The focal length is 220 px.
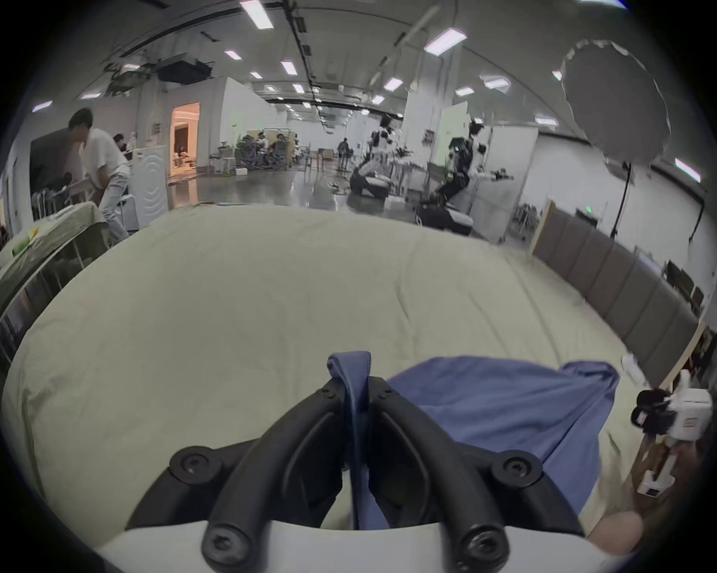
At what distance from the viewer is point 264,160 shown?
534.5 centimetres

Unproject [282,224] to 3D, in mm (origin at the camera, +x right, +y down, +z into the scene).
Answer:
(-245, -201, 658)

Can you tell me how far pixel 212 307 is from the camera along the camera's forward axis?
301 mm

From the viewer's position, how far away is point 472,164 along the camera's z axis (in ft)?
6.502

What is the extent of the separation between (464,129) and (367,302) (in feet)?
12.358

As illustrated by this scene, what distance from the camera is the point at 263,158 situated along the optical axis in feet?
17.359

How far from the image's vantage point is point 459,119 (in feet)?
8.746

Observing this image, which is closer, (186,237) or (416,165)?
(186,237)

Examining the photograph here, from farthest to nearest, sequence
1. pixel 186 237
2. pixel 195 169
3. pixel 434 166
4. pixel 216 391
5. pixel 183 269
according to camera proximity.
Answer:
pixel 195 169 > pixel 434 166 > pixel 186 237 > pixel 183 269 > pixel 216 391

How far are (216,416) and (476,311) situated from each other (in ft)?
1.608

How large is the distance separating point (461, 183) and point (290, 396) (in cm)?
276.3

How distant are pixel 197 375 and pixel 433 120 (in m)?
6.665

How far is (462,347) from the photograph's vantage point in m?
0.329

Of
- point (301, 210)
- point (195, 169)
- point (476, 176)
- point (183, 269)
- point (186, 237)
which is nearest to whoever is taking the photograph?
point (183, 269)

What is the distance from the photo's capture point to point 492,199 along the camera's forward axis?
2604 millimetres

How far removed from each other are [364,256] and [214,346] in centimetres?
40.5

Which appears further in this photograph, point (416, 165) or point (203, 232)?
point (416, 165)

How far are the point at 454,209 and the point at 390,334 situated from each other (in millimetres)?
2678

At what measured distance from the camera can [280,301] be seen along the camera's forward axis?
1.142 ft

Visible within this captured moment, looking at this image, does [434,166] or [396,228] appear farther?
[434,166]

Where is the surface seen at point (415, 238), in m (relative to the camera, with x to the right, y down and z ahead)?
(0.211, -0.176, 0.768)

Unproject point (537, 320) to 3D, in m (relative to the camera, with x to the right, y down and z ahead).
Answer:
(0.476, 0.091, 0.445)

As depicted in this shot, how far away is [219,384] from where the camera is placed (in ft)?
0.665
